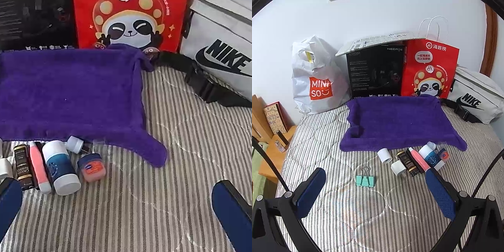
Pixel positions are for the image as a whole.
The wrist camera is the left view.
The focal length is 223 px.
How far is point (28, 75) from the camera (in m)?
0.459
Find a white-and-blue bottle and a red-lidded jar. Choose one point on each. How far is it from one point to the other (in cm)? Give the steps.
White-and-blue bottle: at (59, 165), depth ≈ 29.1 cm
Red-lidded jar: at (91, 167), depth ≈ 30.7 cm
Difference across the image ≈ 4.3 cm
Depth difference = 30.7 − 29.1 = 1.6 cm
Straight-line distance = √(difference across the image² + depth difference²) = √(4.3² + 1.6²) = 4.6 cm
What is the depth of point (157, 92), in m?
0.430
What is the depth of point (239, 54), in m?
0.366
